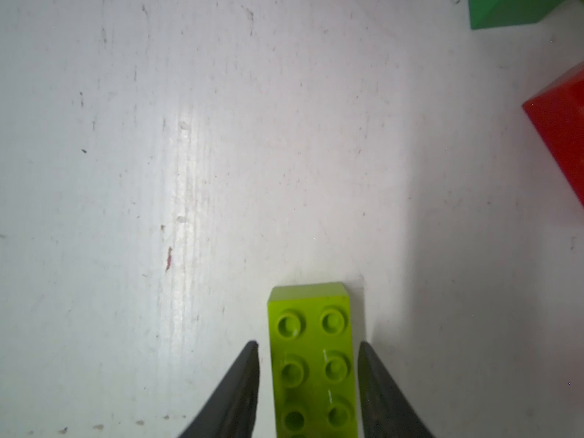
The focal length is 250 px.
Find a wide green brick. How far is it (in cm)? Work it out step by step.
Location: (308, 310)
Edge pixels: (271, 365), (352, 359)
Size in the image = √((352 - 271)² + (365 - 359)²) = 81 px
Physical size ≈ 3.0 cm
Distance = focal length · physical size / size in the image = 250 · 3.0 / 81 = 9.3 cm
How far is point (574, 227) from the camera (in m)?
0.117
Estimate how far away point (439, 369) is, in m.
0.116
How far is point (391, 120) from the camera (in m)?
0.114
